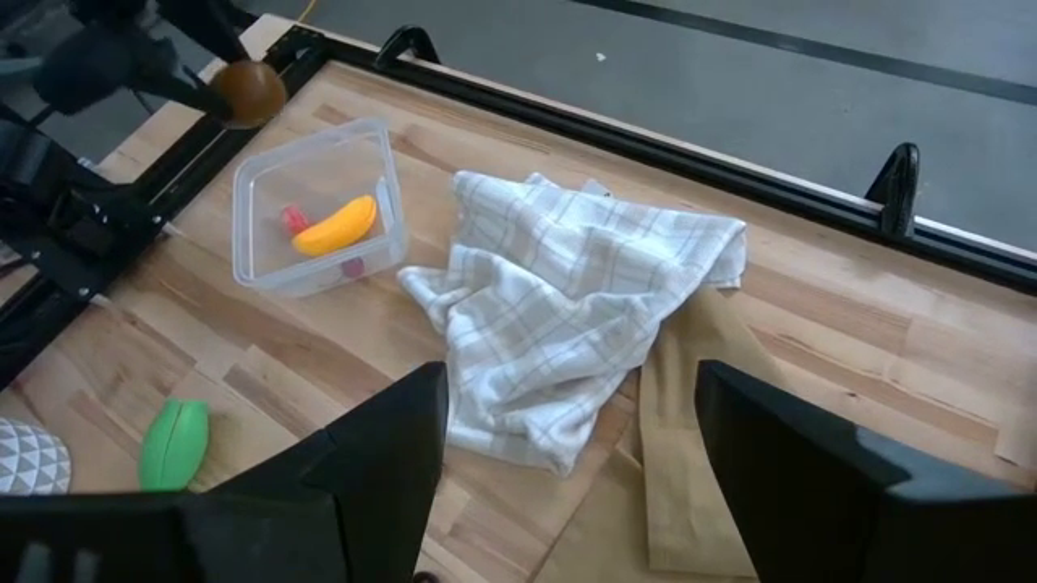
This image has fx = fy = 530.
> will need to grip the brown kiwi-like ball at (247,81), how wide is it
approx. 4.4 cm
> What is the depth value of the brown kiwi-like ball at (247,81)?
approx. 42.5 cm
